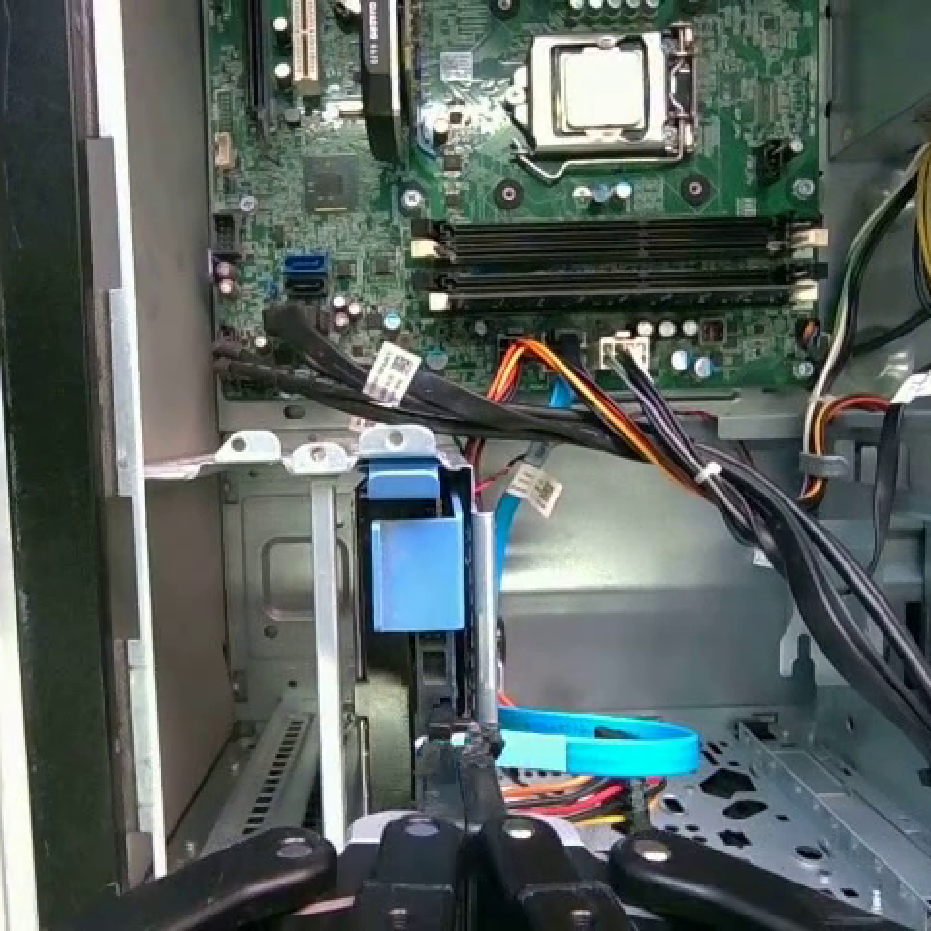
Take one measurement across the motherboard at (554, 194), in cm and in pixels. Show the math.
Actual size ≈ 24.4 cm
Opposite edges: (212, 194), (819, 194)
Apparent size = 819 - 212 = 607 px
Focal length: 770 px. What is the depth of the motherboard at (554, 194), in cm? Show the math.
Depth = focal length * actual size / apparent size = 770 * 24.4 / 607 = 31.0 cm
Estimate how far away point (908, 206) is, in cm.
30.7
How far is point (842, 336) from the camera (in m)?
0.303
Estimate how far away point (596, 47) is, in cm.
30.0
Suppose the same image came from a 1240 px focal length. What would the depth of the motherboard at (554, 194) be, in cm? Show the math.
Depth = focal length * actual size / apparent size = 1240 * 24.4 / 607 = 49.8 cm
